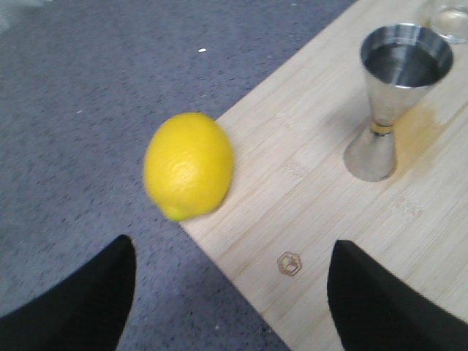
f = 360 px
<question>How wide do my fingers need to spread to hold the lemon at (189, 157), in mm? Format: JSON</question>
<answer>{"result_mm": 67}</answer>
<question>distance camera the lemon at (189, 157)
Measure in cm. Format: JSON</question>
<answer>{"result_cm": 24.5}</answer>
